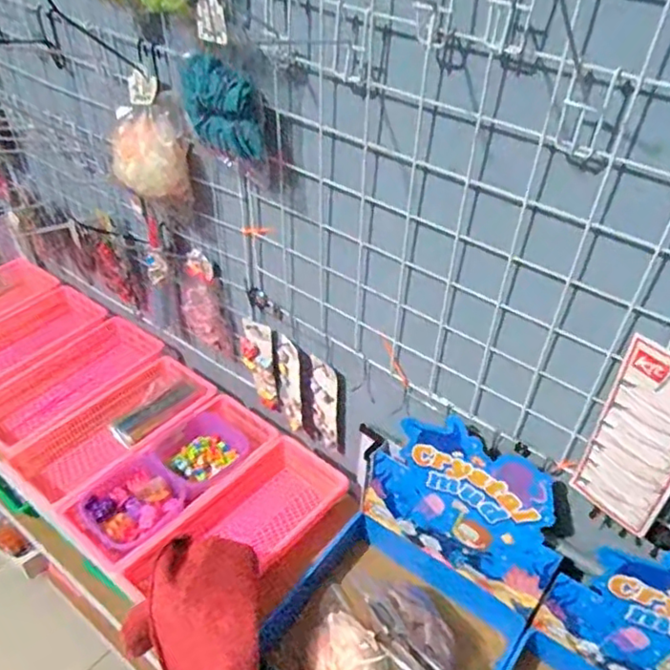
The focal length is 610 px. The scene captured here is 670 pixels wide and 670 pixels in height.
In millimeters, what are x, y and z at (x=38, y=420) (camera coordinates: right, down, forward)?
(-476, 138, 983)

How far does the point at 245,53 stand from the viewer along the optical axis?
0.617m

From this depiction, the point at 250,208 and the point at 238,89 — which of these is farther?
the point at 250,208

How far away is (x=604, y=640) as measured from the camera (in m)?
0.646

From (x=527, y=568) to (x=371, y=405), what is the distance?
270mm

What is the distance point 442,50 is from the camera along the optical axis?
0.503 meters

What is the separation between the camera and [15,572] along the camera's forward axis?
4.892 ft

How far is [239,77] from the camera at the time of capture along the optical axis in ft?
2.081

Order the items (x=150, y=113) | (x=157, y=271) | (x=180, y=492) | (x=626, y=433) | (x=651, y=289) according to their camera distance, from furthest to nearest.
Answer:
1. (x=157, y=271)
2. (x=180, y=492)
3. (x=150, y=113)
4. (x=626, y=433)
5. (x=651, y=289)

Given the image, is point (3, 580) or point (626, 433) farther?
point (3, 580)

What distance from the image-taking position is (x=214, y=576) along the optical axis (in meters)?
0.630

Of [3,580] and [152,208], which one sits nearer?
[152,208]

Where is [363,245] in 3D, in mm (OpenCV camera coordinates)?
(31, -96, 664)

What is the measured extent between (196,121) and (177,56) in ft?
0.240

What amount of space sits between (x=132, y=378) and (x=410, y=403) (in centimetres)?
51.5

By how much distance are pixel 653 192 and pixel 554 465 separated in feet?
1.028

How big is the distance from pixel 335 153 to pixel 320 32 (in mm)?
114

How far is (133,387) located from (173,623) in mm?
493

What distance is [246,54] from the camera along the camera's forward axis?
24.32 inches

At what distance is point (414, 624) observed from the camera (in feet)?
2.211

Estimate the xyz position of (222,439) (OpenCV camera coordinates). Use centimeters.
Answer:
(-17.2, 16.1, 93.3)

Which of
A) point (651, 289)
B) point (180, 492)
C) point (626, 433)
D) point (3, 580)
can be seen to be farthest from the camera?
point (3, 580)

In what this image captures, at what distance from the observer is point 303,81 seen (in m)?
0.617
